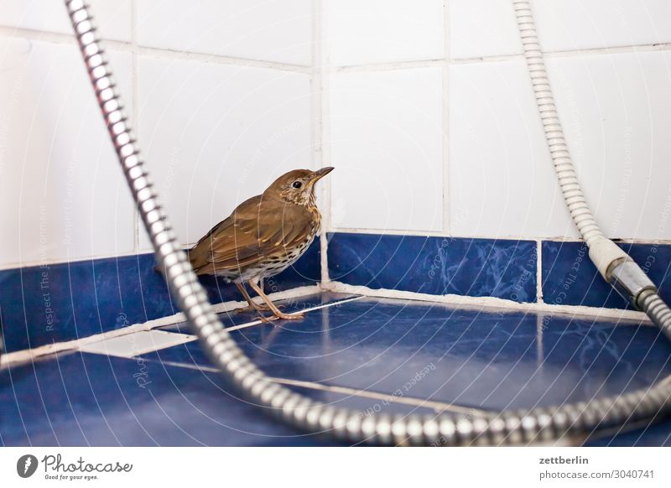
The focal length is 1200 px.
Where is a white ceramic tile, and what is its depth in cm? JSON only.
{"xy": [219, 135], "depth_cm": 106.7}
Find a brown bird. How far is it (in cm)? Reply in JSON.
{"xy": [262, 236], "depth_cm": 100.8}
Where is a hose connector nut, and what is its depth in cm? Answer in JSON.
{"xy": [631, 281], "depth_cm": 95.6}
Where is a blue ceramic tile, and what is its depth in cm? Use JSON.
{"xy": [435, 265], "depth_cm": 112.0}
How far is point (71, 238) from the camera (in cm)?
93.9
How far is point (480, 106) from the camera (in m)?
1.09
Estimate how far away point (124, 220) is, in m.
0.98
